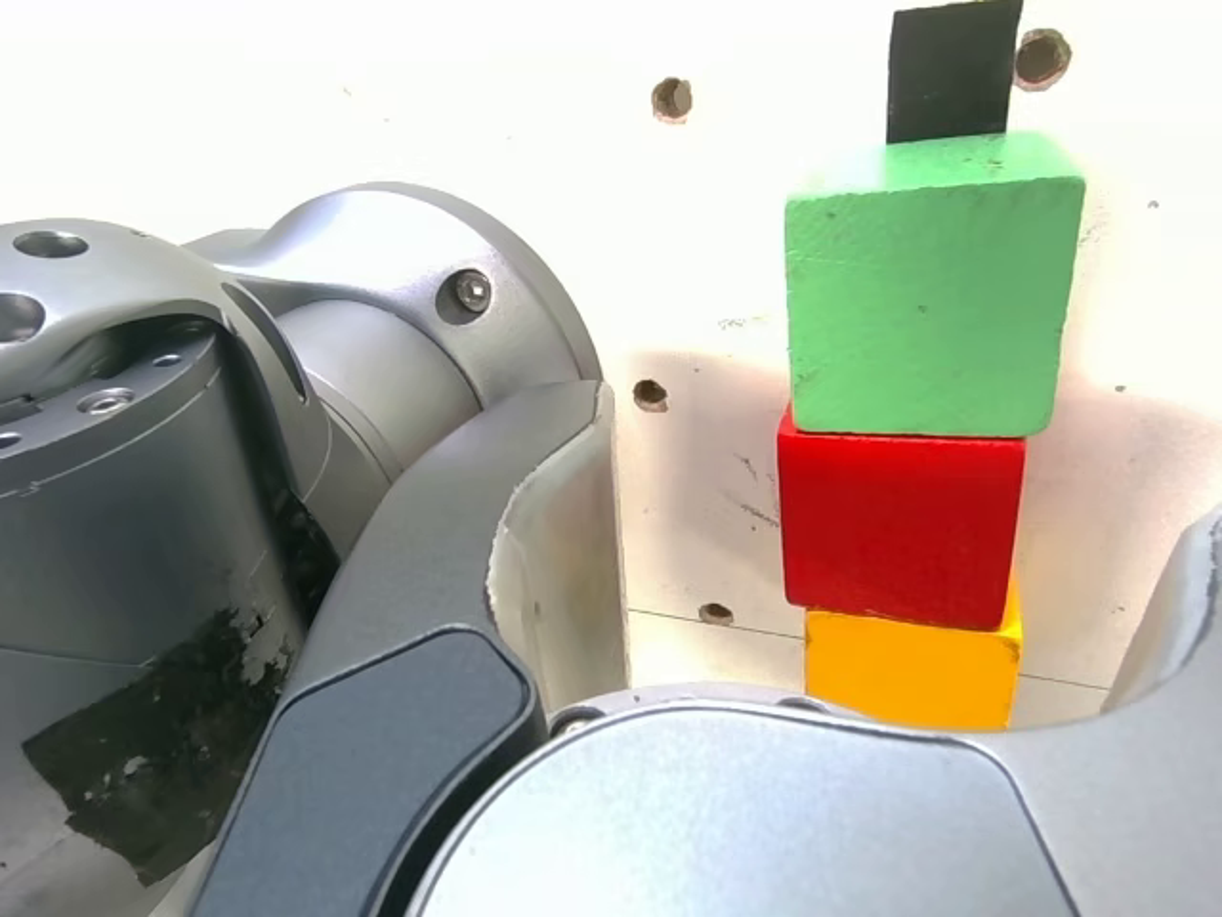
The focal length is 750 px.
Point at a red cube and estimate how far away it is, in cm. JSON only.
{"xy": [898, 524], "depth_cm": 13.2}
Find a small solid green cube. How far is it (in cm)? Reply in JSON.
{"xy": [930, 249], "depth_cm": 10.9}
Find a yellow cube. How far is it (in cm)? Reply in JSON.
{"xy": [902, 673], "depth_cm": 15.1}
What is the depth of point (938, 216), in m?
0.107
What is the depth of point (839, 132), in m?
0.140
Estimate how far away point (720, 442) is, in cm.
18.5
